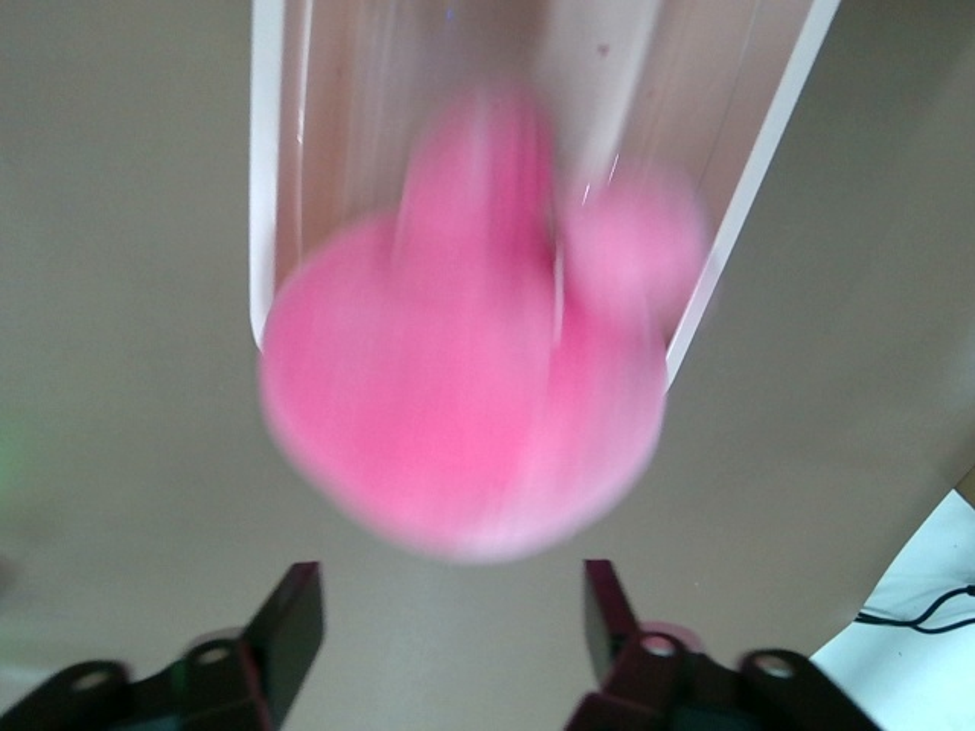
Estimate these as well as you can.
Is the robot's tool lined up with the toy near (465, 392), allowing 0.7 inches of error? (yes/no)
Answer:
No.
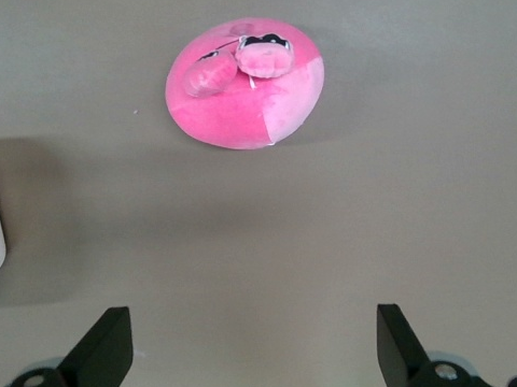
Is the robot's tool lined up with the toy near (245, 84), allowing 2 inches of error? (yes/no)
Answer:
No.
